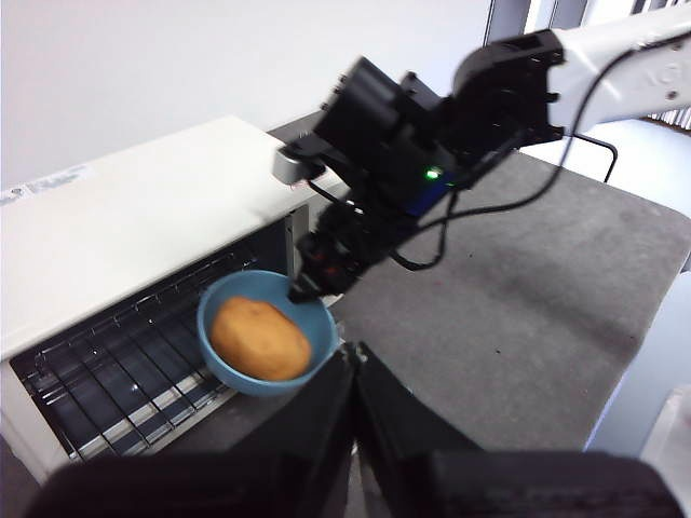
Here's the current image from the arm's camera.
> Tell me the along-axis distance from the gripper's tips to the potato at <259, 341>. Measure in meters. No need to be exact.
0.29 meters
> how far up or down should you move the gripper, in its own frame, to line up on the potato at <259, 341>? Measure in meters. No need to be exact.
Down 0.16 meters
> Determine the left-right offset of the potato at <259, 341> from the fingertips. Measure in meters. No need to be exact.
Left 0.09 meters
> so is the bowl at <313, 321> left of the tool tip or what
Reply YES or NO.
YES
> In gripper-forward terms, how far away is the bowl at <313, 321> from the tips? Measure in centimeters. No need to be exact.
34 centimeters
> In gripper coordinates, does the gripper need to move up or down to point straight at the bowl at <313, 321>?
Down
